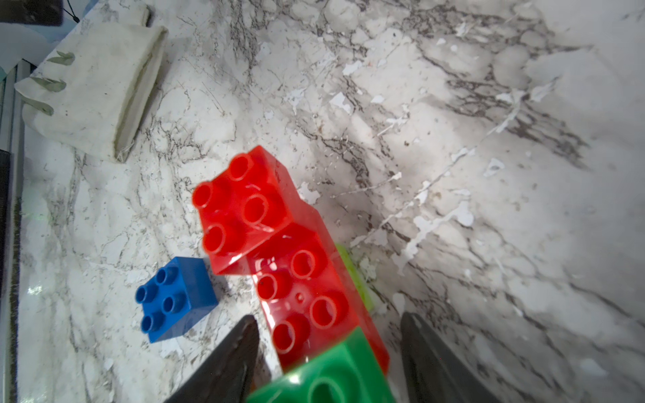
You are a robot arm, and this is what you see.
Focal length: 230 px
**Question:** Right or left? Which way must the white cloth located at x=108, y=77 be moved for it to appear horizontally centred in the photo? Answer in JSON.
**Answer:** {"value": "right"}

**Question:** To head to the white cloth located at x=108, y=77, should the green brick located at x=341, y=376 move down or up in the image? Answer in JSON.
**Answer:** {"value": "up"}

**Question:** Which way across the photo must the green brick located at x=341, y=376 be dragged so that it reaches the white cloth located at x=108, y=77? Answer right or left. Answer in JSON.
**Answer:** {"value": "left"}

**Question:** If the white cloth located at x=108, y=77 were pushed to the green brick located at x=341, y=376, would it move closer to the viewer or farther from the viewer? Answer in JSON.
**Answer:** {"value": "closer"}

